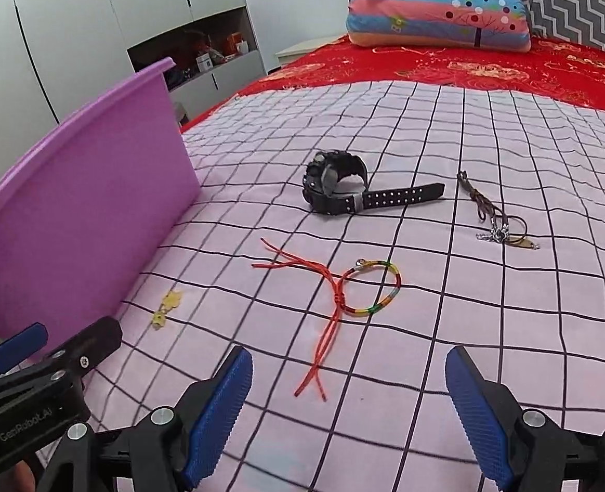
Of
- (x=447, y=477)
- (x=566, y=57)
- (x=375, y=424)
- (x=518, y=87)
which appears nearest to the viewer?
(x=447, y=477)

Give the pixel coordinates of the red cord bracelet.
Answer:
(342, 296)

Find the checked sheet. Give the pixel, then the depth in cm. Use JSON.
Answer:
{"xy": [581, 338], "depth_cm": 15.1}

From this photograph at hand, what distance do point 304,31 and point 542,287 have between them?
227.2 cm

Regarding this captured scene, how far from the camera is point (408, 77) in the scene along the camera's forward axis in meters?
0.629

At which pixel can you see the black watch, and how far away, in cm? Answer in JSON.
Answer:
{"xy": [342, 182], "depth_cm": 34.9}

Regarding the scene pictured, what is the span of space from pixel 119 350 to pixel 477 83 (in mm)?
744

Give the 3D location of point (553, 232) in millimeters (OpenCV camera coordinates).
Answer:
(220, -18, 220)

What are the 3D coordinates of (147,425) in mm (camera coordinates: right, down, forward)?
(-44, 46, 68)

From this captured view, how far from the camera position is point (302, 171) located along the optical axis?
1.239 ft

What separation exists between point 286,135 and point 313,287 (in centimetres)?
30.0

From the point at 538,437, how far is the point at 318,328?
0.176 meters

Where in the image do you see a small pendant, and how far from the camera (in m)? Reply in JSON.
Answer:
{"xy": [496, 220], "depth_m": 0.248}

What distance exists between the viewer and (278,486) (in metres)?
0.149

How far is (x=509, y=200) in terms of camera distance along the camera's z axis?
0.866 feet

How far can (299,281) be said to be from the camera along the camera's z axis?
0.843ft

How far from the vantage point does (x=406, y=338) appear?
0.197m

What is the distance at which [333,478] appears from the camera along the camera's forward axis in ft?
0.476

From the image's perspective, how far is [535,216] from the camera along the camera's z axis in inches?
9.45

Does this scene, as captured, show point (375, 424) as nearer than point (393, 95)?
Yes

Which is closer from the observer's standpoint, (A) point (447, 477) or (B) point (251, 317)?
(A) point (447, 477)
